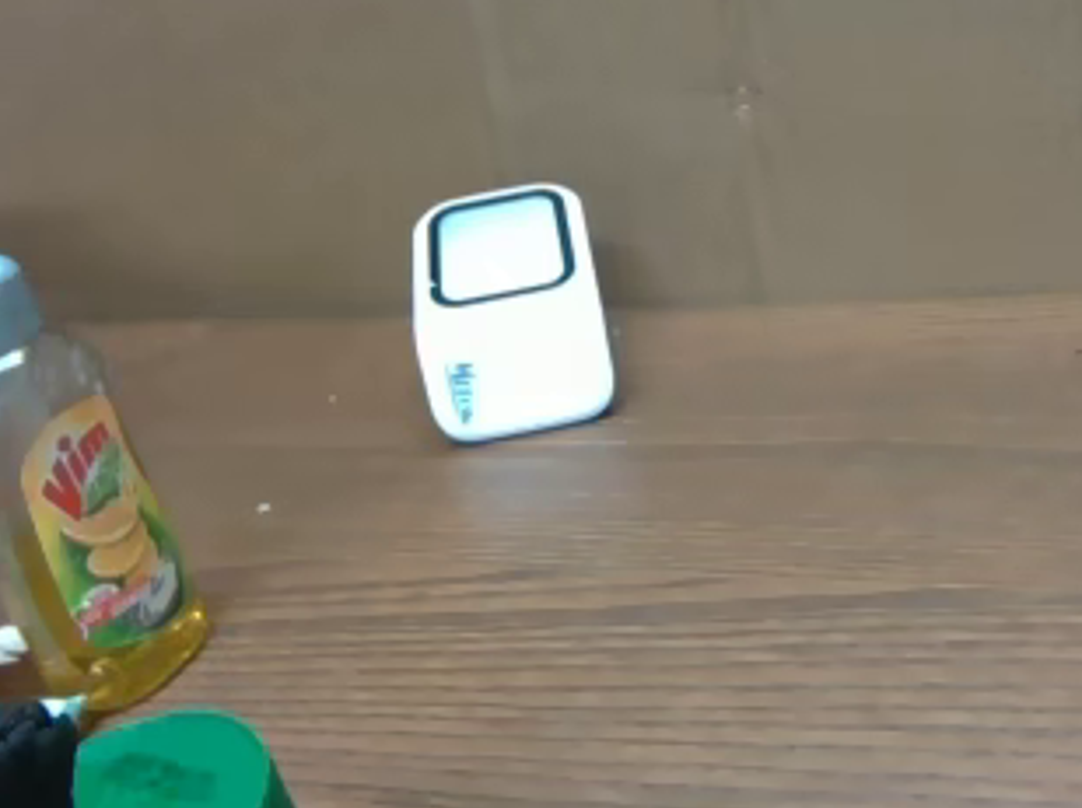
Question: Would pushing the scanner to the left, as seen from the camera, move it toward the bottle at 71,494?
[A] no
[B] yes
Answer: B

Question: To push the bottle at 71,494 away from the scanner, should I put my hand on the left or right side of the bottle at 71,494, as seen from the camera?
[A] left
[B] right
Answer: B

